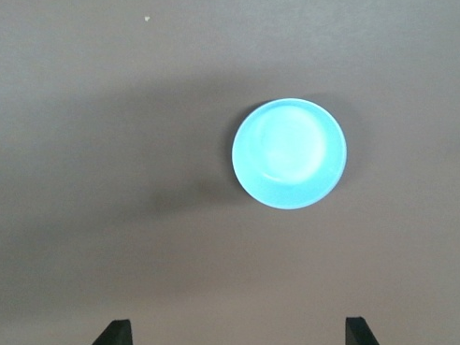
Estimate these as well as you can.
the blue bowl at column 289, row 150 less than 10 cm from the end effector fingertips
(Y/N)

N

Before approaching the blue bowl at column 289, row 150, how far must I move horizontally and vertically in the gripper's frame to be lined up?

right by 4.3 cm; up by 7.9 cm

